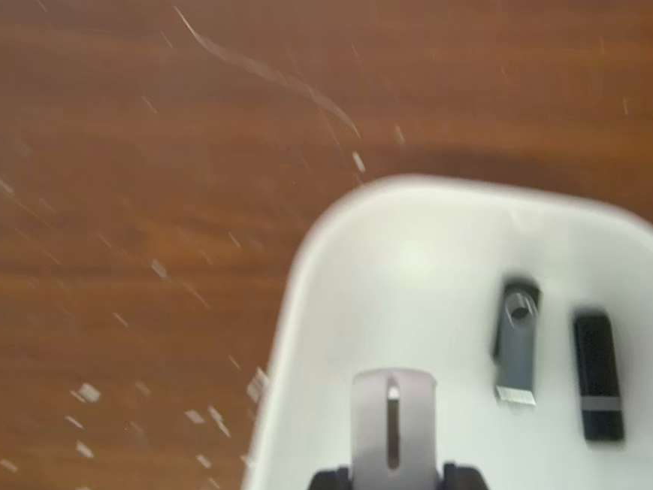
The distance from the camera to pixel [260, 241] is 293 mm.
The distance from the camera to pixel [430, 256] is 250 mm.
The distance from the camera to pixel [101, 52] is 350 mm.
